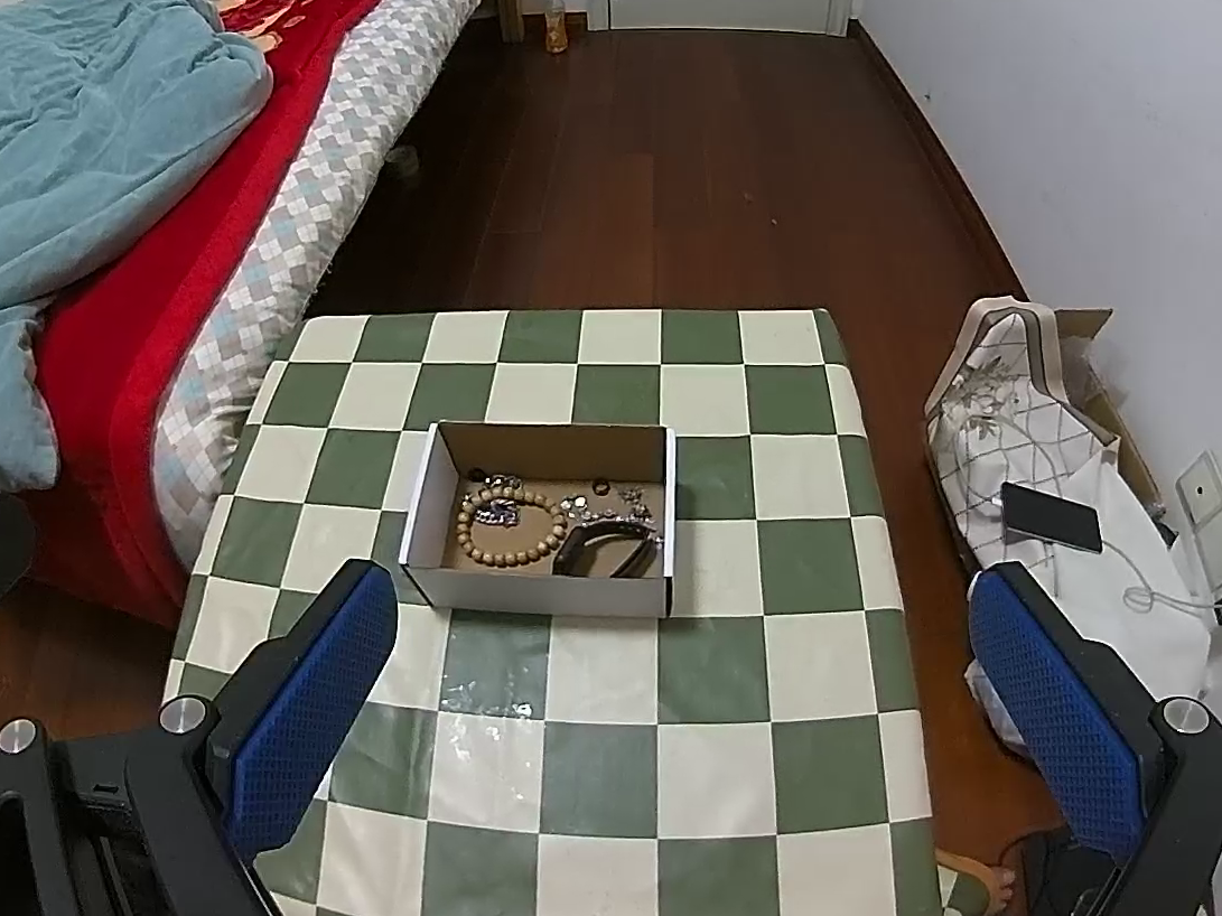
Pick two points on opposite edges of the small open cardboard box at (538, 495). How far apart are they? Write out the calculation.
Physical span ≈ 13.6 cm
Opposite edges: (536, 615), (540, 424)
Apparent span = √((540 − 536)² + (615 − 424)²) = 191 px
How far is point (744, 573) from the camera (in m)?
0.485
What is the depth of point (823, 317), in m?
0.661
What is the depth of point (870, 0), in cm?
200.2
